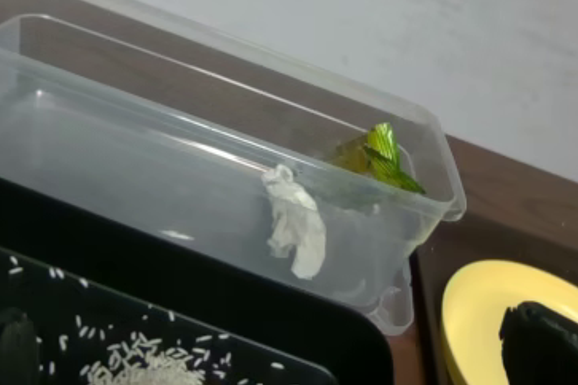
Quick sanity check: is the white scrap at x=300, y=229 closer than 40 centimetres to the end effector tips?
Yes.
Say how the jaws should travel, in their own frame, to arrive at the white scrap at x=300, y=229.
Right 1.9 centimetres, down 9.9 centimetres, forward 17.6 centimetres.
